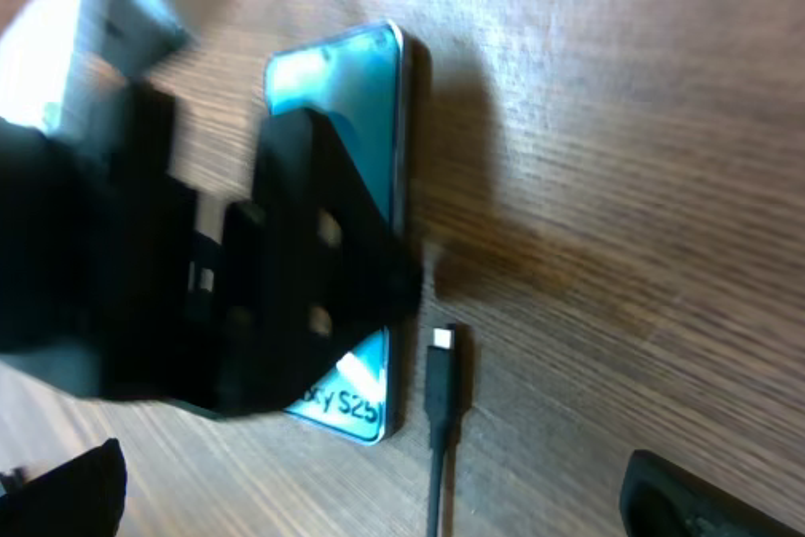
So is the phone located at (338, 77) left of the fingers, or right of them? left
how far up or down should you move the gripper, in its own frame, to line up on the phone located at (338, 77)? 6 cm up
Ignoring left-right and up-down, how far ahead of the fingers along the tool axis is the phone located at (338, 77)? 13 cm
